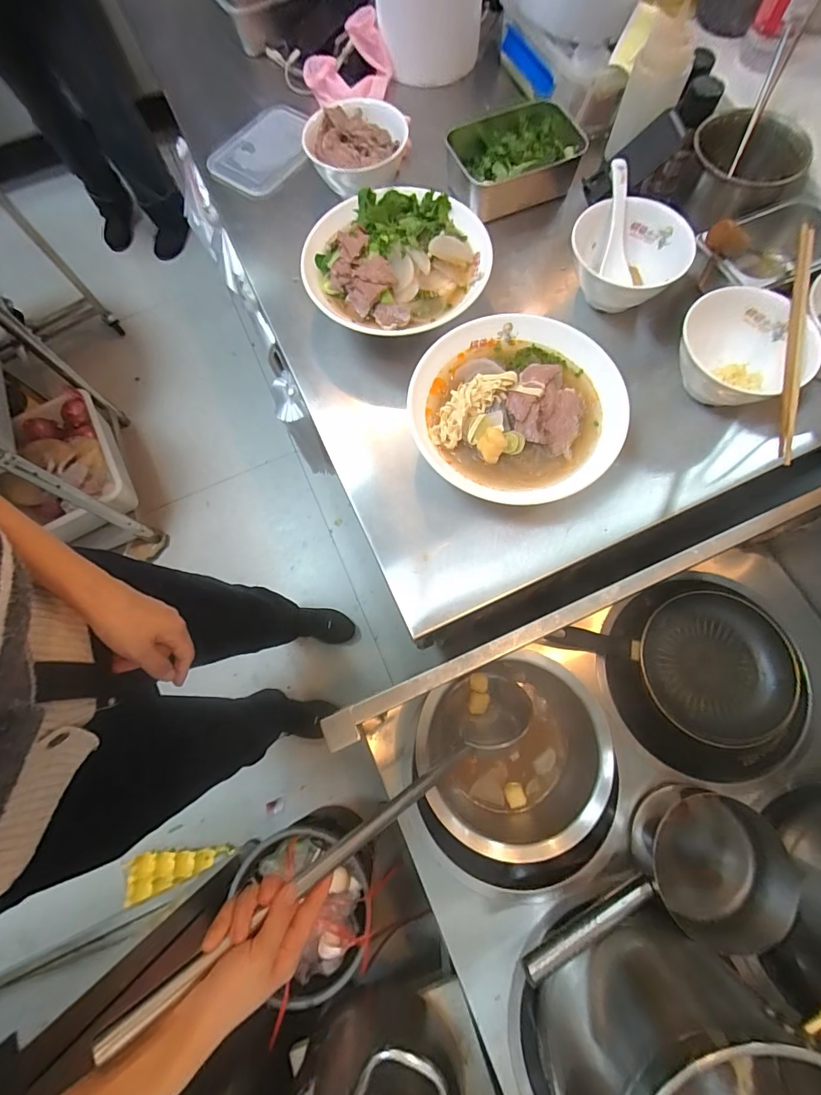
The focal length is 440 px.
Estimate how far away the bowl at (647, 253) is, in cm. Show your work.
Endpoints: (572, 250), (696, 250)
Actual size ≈ 16.5 cm
Size in pixels = 696 − 572 = 124 px
Depth = focal length × actual size / size in pixels = 440 × 16.5 / 124 = 58.5 cm
